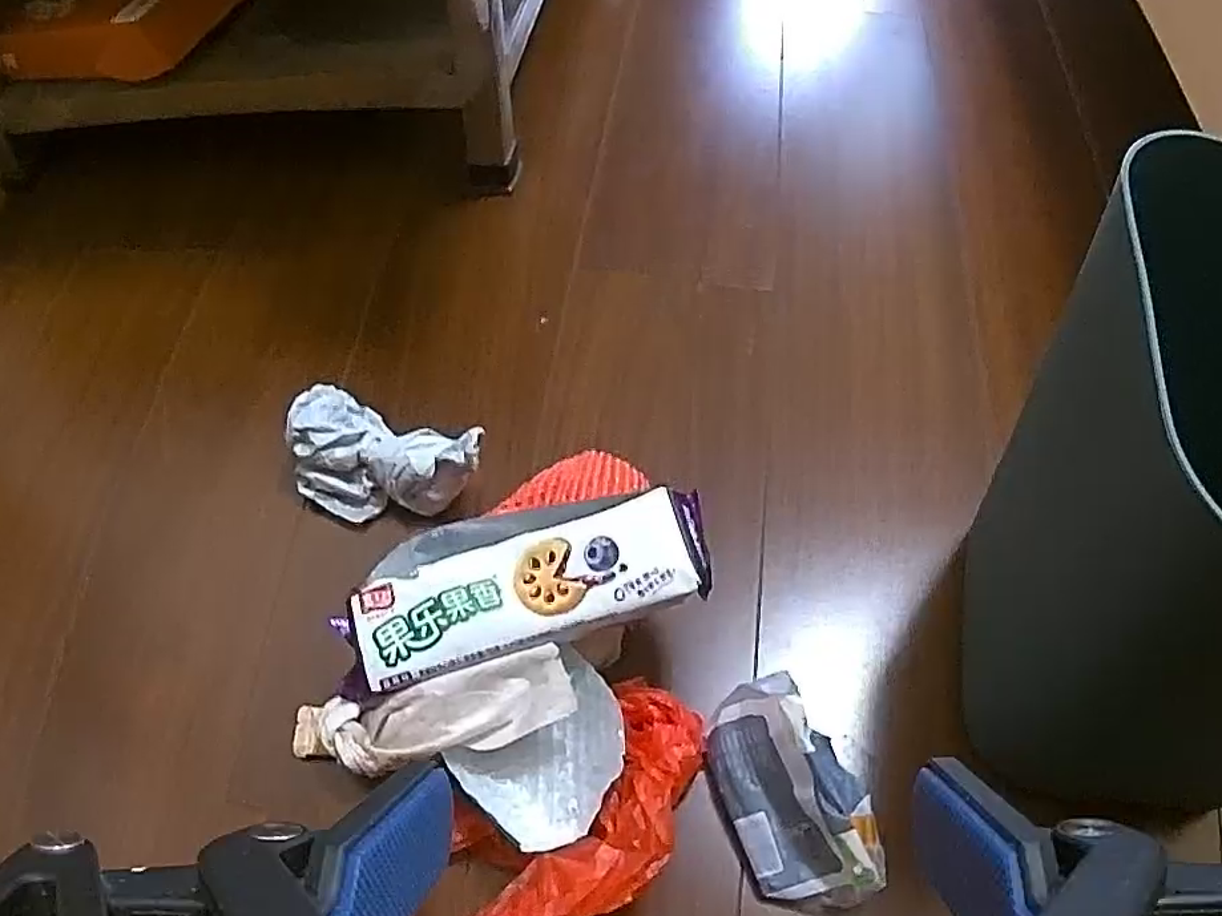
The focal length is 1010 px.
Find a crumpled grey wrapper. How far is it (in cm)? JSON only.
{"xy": [794, 797], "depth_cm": 45.1}
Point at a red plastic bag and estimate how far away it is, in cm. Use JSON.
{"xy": [588, 852], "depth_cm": 41.3}
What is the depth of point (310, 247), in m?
0.652
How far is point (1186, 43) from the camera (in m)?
0.538
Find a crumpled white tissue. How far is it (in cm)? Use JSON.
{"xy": [541, 767], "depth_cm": 43.4}
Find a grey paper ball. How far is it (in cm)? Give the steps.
Pixel: (370, 458)
Edge pixels: (355, 527), (386, 423)
Apparent size = √((386 − 355)² + (527 − 423)²) = 109 px
True size ≈ 6.2 cm
Distance = focal length × true size / apparent size = 1010 × 6.2 / 109 = 57.4 cm
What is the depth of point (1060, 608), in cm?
36.7
